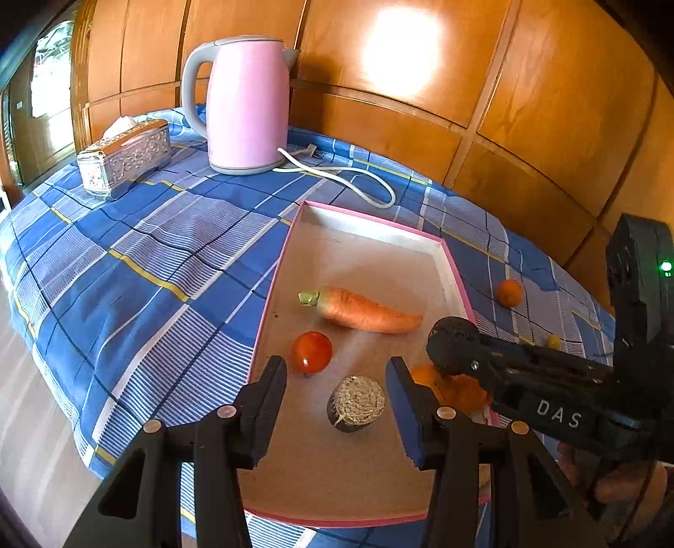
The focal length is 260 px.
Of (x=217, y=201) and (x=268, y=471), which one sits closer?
(x=268, y=471)

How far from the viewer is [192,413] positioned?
151mm

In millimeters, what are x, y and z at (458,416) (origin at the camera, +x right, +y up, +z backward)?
(40, -41, -71)

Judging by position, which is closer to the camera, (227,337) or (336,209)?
(227,337)

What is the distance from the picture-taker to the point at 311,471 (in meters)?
0.140

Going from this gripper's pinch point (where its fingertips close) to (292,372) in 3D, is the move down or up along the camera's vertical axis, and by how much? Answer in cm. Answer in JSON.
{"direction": "down", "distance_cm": 2.5}

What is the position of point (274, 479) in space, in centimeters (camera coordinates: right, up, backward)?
(-3.9, -11.9, -13.1)

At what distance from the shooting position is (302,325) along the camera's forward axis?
21.6 cm

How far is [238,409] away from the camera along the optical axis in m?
0.076

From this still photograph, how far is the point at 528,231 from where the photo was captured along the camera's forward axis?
0.465 metres

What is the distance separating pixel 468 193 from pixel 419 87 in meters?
0.249

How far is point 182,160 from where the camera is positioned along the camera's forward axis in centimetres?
40.4

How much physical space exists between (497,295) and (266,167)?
1.364 ft

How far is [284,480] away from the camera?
0.432ft

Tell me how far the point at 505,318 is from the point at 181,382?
373 mm

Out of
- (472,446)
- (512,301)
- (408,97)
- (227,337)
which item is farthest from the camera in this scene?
(408,97)

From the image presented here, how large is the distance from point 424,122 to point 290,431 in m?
0.543

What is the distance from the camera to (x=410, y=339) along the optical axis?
0.231 m

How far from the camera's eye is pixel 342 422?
0.149 m

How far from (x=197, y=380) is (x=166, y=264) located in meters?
0.135

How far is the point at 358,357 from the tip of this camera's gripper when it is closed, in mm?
81

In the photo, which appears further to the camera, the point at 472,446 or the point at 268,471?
the point at 268,471

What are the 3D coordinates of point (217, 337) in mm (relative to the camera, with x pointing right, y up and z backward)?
(-97, -36, -196)

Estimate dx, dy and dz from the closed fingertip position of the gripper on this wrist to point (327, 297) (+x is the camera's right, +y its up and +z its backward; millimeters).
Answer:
(-6, 31, -71)

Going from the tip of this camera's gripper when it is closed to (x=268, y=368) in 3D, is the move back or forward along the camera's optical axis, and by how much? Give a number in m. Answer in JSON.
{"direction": "back", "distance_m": 0.028}

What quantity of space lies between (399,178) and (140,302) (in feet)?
1.641

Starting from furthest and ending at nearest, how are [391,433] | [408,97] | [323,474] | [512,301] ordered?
[408,97] → [512,301] → [391,433] → [323,474]
